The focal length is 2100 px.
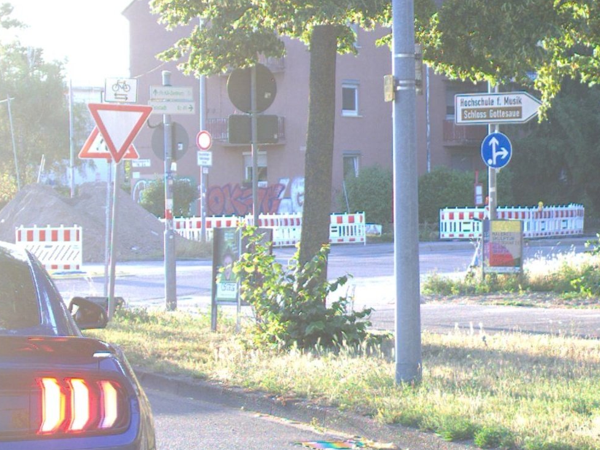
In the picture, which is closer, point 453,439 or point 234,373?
point 453,439

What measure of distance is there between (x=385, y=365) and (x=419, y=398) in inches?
127

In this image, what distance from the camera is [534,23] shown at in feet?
60.3

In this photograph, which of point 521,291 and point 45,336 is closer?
point 45,336

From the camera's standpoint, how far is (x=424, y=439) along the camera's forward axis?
1296cm

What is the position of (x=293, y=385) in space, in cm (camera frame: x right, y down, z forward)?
(-5, 119, 1569)

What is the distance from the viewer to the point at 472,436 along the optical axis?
12476 millimetres

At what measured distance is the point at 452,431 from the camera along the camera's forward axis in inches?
501

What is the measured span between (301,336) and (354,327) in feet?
1.78

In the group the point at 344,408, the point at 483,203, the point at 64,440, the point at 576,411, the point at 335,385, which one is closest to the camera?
the point at 64,440

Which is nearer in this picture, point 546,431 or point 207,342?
point 546,431

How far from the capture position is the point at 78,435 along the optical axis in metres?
6.87

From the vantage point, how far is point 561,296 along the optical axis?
3066 centimetres

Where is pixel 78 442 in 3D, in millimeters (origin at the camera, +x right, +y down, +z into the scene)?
(-727, 711, 6957)

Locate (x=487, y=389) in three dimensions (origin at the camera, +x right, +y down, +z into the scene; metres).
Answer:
(1.35, 1.18, 15.10)

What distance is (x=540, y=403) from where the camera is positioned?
13.9 metres

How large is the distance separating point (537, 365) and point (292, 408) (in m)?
3.24

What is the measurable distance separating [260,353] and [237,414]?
452 cm

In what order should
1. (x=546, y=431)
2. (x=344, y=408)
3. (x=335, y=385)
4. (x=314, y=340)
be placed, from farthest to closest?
(x=314, y=340) > (x=335, y=385) > (x=344, y=408) > (x=546, y=431)

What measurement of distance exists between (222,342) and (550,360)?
424 centimetres

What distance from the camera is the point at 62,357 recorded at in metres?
6.85

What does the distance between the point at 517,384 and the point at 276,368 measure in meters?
2.58

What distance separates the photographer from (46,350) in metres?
6.81
